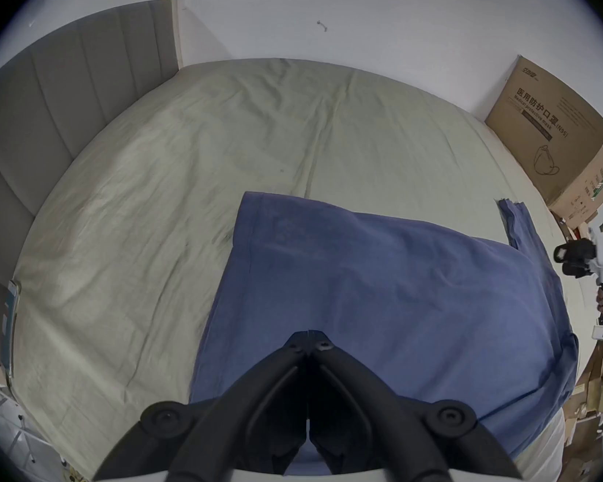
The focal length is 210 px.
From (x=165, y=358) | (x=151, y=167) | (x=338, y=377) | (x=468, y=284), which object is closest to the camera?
(x=338, y=377)

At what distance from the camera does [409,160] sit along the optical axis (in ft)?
0.978

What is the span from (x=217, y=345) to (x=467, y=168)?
0.513 m

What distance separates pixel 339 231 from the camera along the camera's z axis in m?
0.192

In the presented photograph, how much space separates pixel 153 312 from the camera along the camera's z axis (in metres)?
0.147

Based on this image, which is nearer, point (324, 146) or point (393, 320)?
point (393, 320)

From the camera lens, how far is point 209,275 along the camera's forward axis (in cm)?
17.2

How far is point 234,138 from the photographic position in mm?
277

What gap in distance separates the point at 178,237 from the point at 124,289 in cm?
7.9

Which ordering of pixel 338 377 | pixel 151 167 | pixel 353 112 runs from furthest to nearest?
1. pixel 353 112
2. pixel 151 167
3. pixel 338 377

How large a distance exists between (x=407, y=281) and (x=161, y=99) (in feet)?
2.161

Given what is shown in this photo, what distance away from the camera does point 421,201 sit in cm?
25.0

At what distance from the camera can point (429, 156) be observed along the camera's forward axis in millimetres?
318

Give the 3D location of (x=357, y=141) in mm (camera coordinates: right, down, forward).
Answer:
(88, -160, 302)

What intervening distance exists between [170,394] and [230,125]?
1.187 ft

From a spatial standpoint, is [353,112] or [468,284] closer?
[468,284]

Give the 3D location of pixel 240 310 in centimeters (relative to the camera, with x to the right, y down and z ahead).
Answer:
(-5.0, 5.7, 15.9)

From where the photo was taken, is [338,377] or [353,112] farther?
[353,112]

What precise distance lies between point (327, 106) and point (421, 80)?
0.704 metres

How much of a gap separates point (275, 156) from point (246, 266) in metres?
0.157

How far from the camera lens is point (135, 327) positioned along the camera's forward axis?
13.7 centimetres

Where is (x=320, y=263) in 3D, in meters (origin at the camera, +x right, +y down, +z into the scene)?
(0.017, 0.020, 0.182)

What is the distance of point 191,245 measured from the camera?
0.185m
